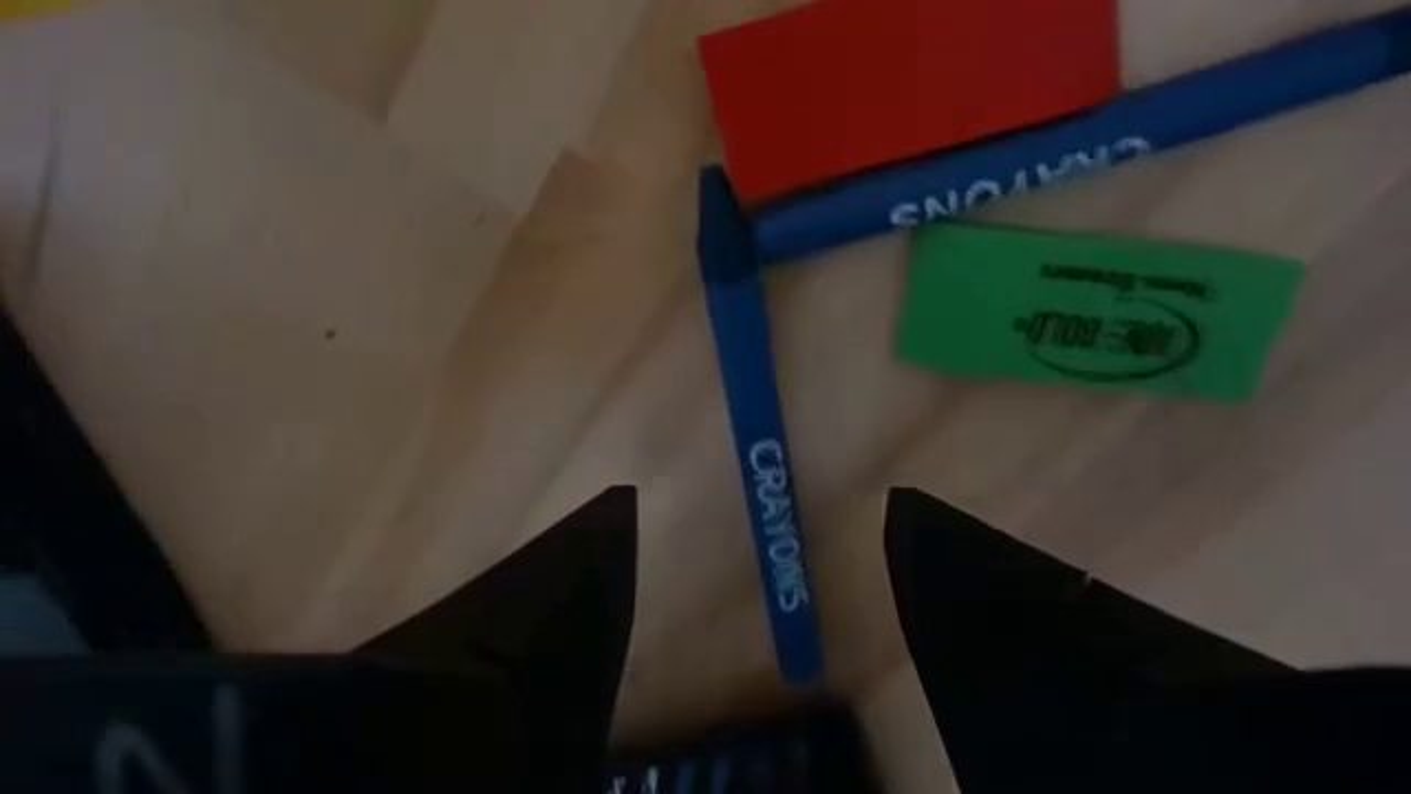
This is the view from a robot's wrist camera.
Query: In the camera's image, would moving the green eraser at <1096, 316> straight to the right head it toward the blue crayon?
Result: No
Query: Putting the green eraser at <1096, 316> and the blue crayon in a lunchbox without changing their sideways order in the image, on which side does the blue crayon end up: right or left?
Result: Left
